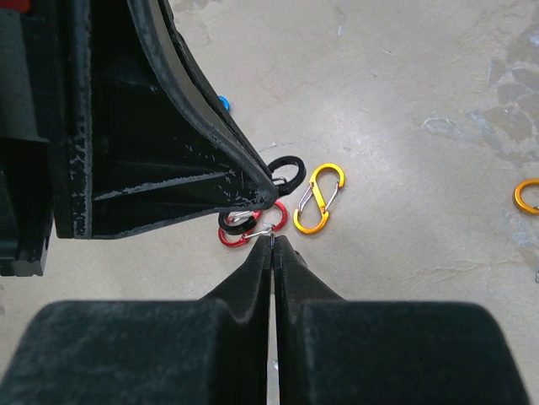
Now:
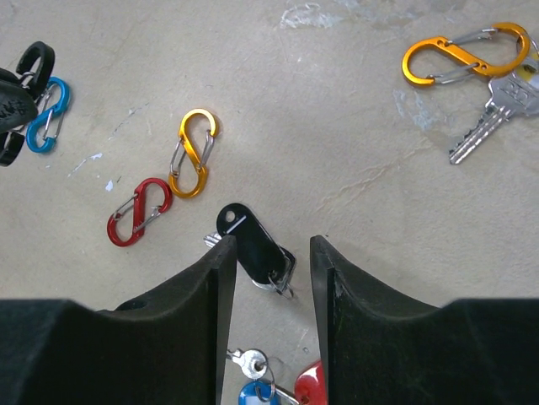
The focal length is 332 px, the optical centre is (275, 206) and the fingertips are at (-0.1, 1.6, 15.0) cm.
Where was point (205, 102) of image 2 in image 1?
[340, 160]
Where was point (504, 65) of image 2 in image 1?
out of view
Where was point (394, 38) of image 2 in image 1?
[512, 169]
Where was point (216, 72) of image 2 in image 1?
[357, 141]
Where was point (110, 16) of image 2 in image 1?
[284, 71]
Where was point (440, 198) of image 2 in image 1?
[519, 306]
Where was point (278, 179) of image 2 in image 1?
[382, 240]
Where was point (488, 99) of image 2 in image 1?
out of view
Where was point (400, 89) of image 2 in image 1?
[507, 208]
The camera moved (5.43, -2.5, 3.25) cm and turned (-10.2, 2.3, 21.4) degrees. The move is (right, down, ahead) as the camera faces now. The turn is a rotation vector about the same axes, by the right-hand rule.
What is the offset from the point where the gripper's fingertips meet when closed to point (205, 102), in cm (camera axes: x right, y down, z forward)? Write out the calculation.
In image 1: (340, 160)
Lens distortion: small
Without the rotation = (340, 160) rotated by (10.2, -2.3, -21.4) degrees = (296, 80)
Shift in x = 296 - 205 = 91 px
Pixels from centre = 296 - 275 = 21 px
Depth = (focal length · move right - pixels from centre · move ahead) / shift = (332 · 5.43 - 21 · 3.25) / 91 = (1802.76 - 68.25) / 91 = 1734.51 / 91 = 19.1 cm
Right of the camera = (x - centre x) · depth / focal length = (205 - 275) · 19.1 / 332 = -4.0 cm
Down from the camera = (y - centre y) · depth / focal length = (102 - 206) · 19.1 / 332 = -6.0 cm
From the fingertips = (right, down, depth) - fingertips = (-4.0, -6.0, 19.1) - (-0.1, 1.6, 15.0) = (-3.9, -7.6, 4.1) cm
If I closed now, would that point be between the fingertips? no
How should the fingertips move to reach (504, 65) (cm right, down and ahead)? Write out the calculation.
In image 1: out of view, so can't triangulate
Depth ≈ 14.1 cm
Right of the camera ≈ 9.9 cm
Down from the camera ≈ -6.1 cm
From the fingertips = (right, down, depth) - fingertips = (9.9, -6.1, 14.1) - (-0.1, 1.6, 15.0) = (10.0, -7.7, -0.9) cm
If I closed now, would that point be between the fingertips? no
